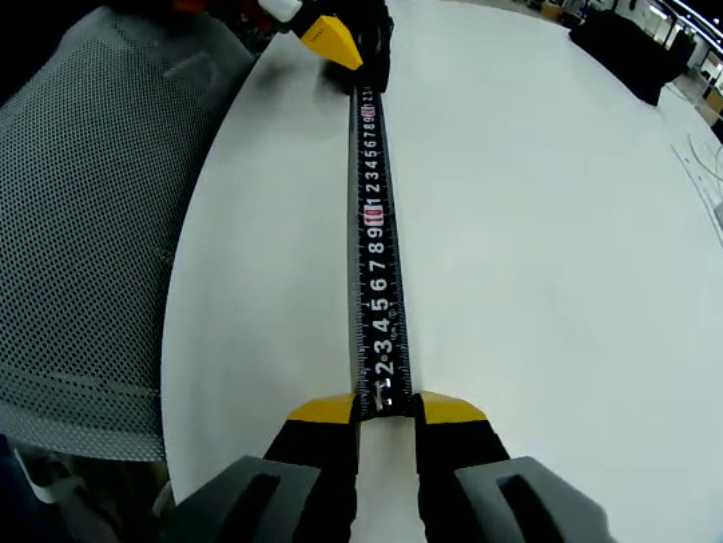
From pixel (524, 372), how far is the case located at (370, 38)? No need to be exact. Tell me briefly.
About 10 inches.
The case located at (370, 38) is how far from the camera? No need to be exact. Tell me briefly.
7 inches.
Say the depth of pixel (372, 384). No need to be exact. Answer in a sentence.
The depth is 5 inches.
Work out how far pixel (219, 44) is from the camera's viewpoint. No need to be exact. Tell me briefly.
Somewhere near 9 inches.
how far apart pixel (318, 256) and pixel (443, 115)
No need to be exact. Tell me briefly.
6 inches
